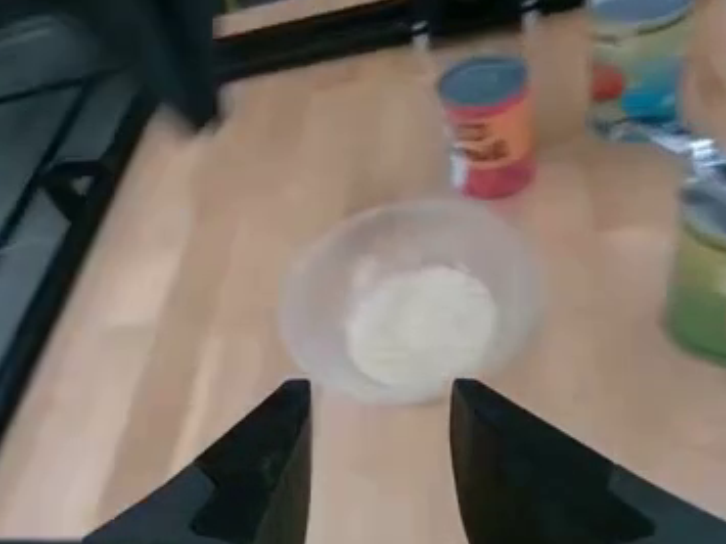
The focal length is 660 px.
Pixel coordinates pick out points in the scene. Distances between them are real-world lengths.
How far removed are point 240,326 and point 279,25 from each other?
1.425 ft

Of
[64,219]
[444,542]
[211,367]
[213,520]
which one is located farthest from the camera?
[64,219]

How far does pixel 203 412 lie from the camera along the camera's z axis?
44.1cm

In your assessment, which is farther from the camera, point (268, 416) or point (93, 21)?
point (93, 21)

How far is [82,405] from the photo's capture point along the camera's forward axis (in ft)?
1.543

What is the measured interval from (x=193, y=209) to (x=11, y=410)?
0.232 meters

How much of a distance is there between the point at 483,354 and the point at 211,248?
10.56 inches

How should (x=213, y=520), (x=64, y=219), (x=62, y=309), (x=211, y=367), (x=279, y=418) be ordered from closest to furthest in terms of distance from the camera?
(x=213, y=520), (x=279, y=418), (x=211, y=367), (x=62, y=309), (x=64, y=219)

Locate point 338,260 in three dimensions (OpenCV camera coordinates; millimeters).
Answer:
(-18, -7, 454)

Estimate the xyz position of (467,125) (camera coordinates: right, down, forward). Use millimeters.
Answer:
(72, -102, 473)

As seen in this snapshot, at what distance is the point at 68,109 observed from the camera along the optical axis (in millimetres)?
2930

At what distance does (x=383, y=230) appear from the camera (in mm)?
461

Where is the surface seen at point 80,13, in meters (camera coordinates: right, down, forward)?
(-0.076, -0.070, 0.175)

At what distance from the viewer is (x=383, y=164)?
1.898 feet

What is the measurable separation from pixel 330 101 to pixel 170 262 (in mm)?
239

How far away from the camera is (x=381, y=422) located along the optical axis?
40.4cm

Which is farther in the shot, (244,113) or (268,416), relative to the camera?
(244,113)

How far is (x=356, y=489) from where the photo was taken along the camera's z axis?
0.377m

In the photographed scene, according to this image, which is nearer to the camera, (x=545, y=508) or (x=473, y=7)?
(x=545, y=508)

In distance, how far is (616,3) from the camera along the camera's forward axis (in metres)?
0.475

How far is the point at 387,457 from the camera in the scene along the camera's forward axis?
1.268 ft

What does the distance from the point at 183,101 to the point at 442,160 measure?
15.76 inches

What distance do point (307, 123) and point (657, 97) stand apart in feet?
1.024
